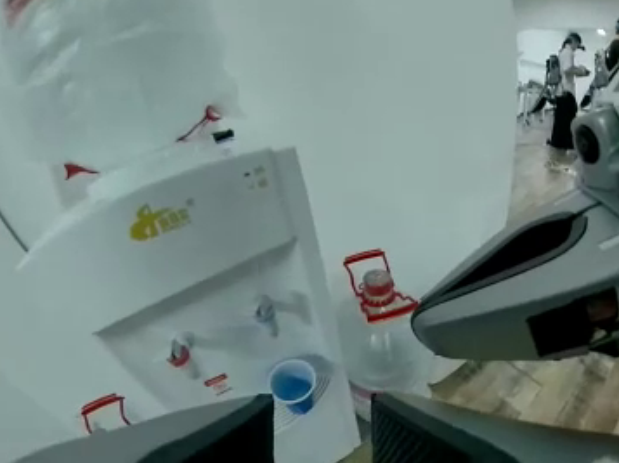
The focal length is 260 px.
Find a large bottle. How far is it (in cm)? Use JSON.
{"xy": [115, 108], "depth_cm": 19.3}
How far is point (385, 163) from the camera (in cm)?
63.2
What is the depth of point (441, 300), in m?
0.111
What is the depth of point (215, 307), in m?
0.303
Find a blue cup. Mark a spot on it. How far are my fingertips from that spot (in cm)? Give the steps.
Where the fingertips would meet: at (337, 391), depth ≈ 11.0 cm
Blue cup: at (292, 382), depth ≈ 39.5 cm
Forward = object depth - fingertip depth = 39.5 - 11.0 = 28.5 cm
Right of the fingertips ≈ -5.1 cm
Down from the fingertips ≈ 12.3 cm
Total distance = sqrt(forward^2 + right^2 + down^2) = sqrt(28.5^2 + (-5.1)^2 + 12.3^2) = 31.5 cm
